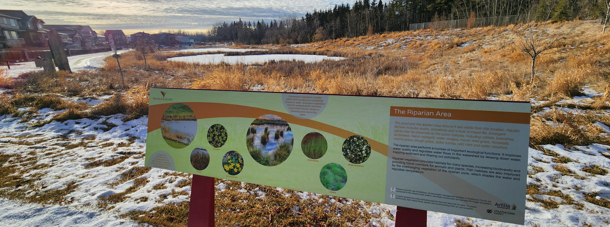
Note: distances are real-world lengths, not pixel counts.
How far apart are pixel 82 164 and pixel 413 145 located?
4.77 meters

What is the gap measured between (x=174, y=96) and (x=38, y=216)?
2.10m

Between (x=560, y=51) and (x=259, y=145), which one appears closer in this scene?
(x=259, y=145)

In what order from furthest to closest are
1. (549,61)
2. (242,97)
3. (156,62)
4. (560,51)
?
(156,62) → (560,51) → (549,61) → (242,97)

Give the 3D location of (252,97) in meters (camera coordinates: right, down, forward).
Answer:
(-0.42, -0.13, 1.92)

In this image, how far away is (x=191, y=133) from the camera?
2.03 meters

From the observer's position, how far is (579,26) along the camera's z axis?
54.1ft

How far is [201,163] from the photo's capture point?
1982 millimetres

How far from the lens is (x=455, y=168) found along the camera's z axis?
144 centimetres

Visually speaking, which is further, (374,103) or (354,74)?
(354,74)

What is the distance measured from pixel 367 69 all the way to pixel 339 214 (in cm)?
910

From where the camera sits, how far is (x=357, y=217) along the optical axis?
2553 mm

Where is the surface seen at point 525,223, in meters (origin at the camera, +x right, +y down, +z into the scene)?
(2.06, 1.03, 2.25)

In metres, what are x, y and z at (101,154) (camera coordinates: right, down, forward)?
(-3.53, 0.71, 4.19)

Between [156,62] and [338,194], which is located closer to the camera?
[338,194]

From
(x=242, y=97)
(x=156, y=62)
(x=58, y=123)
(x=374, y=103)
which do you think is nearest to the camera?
(x=374, y=103)

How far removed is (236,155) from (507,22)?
119 ft

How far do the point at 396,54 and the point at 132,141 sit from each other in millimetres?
19385

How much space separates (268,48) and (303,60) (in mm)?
15762

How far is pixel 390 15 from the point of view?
140ft

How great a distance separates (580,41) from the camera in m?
11.6

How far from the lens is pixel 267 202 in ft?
9.30

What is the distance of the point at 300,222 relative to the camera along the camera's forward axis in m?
2.49
